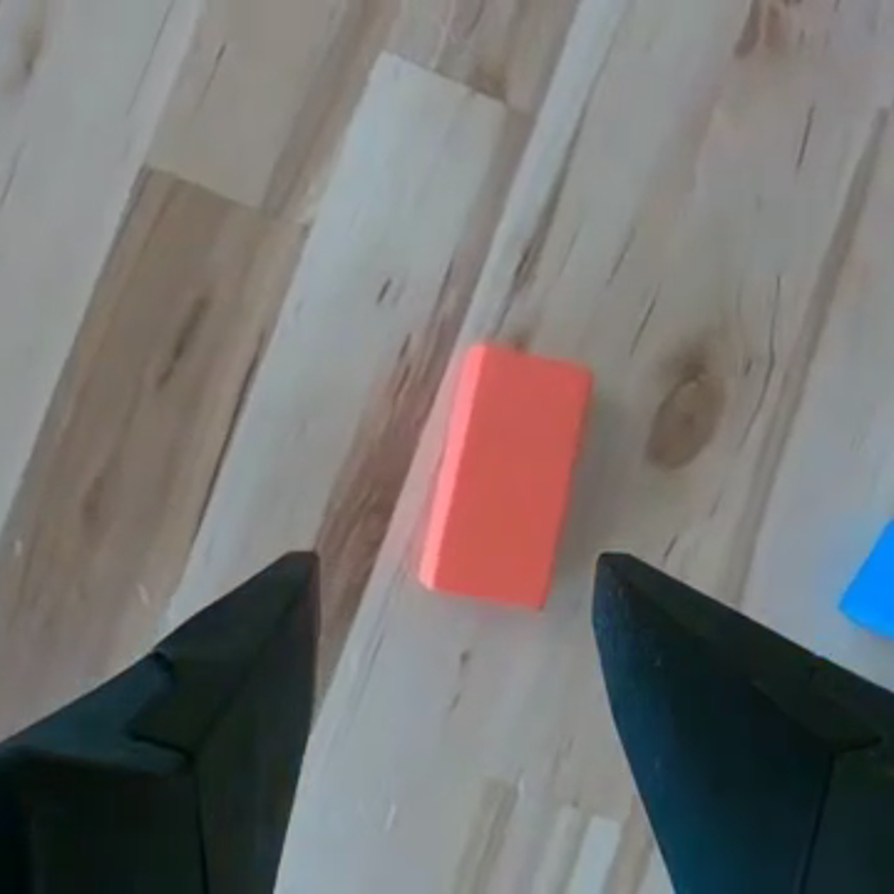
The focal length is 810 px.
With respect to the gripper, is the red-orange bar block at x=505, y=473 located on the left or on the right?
Right

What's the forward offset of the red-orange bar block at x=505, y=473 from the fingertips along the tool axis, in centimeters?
8.2 cm

